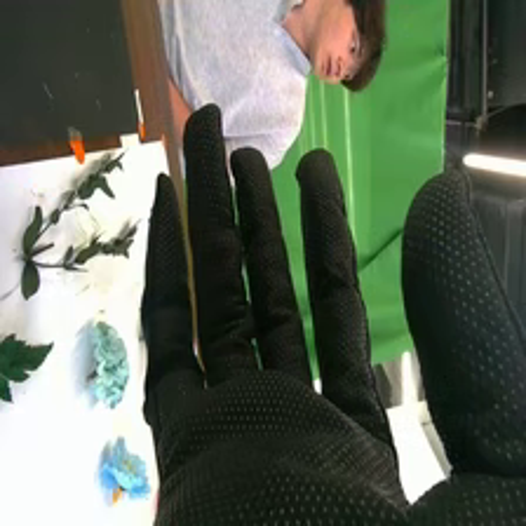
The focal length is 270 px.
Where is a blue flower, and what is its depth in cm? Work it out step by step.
Pixel: (111, 376)
Edges: (98, 364), (128, 366)
Size in pixels = √((128 - 98)² + (366 - 364)²) = 30 px
Physical size ≈ 2.7 cm
Depth = focal length × physical size / size in pixels = 270 × 2.7 / 30 = 24.3 cm
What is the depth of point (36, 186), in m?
0.198
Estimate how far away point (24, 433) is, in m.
0.177
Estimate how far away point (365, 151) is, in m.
1.593
